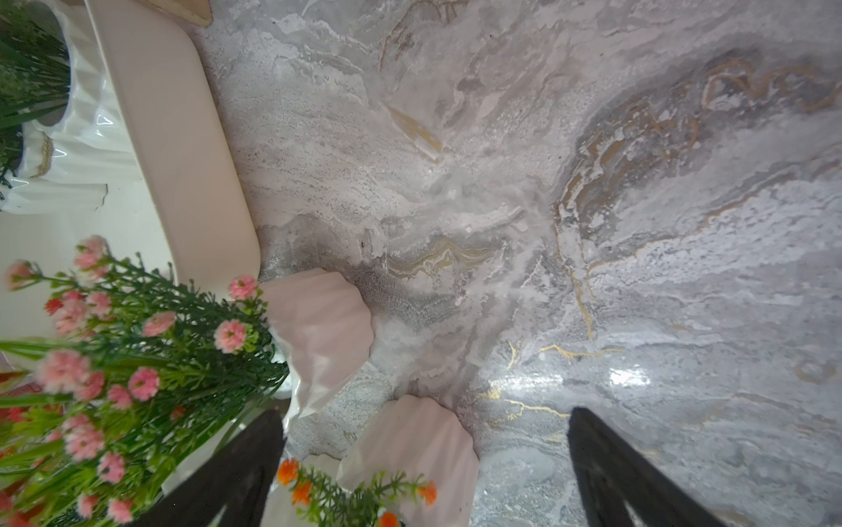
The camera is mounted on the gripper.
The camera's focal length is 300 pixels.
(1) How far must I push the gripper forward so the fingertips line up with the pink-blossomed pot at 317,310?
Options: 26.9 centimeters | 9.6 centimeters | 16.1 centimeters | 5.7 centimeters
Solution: 9.6 centimeters
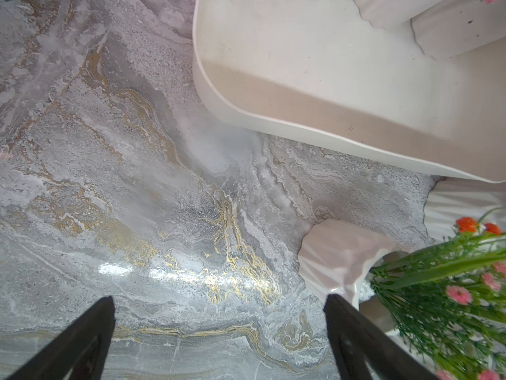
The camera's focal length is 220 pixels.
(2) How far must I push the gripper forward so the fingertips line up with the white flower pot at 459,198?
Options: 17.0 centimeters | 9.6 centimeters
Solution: 17.0 centimeters
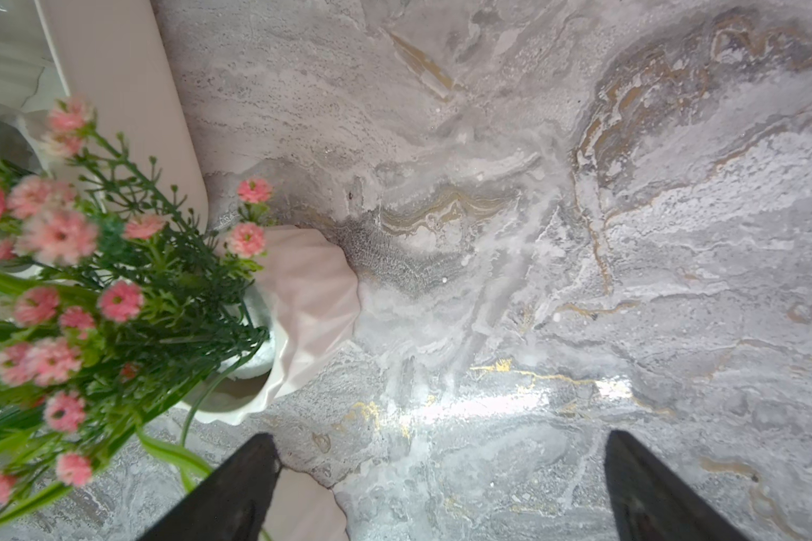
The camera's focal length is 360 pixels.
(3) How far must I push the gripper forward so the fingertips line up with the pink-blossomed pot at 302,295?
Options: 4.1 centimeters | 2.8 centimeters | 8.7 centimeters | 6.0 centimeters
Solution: 8.7 centimeters
